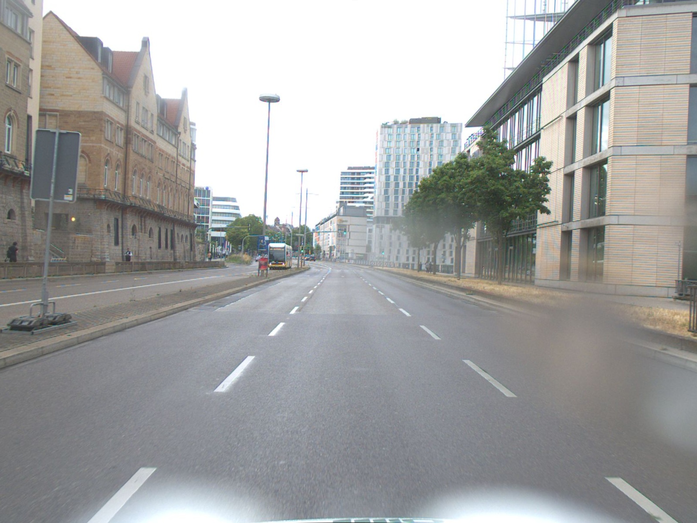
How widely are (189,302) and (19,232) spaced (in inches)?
1105

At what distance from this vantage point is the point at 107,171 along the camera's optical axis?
62639 millimetres

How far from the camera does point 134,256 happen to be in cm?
6769

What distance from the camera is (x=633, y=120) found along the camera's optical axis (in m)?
38.7

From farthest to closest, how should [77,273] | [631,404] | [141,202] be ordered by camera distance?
1. [141,202]
2. [77,273]
3. [631,404]

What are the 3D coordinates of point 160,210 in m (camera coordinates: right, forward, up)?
(-21.40, 79.99, 5.56)

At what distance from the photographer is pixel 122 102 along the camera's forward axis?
6600 cm

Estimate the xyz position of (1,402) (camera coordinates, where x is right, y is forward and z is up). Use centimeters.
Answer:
(-355, 724, -138)

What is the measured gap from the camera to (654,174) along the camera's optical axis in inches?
1508

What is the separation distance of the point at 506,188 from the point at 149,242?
43.6 m

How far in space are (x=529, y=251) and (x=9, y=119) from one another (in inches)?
1552

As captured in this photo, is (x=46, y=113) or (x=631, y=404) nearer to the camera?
(x=631, y=404)

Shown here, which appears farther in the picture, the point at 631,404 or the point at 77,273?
the point at 77,273

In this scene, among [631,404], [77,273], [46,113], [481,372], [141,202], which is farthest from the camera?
[141,202]

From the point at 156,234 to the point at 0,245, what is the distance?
1316 inches

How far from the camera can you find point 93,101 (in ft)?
198

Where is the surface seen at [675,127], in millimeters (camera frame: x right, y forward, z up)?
(17693, 37984, 6910)

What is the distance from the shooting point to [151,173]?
7370 cm

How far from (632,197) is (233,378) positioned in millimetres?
34620

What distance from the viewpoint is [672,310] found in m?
21.0

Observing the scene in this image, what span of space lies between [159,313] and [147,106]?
58.0 meters

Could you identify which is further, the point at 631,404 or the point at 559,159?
the point at 559,159

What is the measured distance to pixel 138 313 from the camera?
1728 centimetres
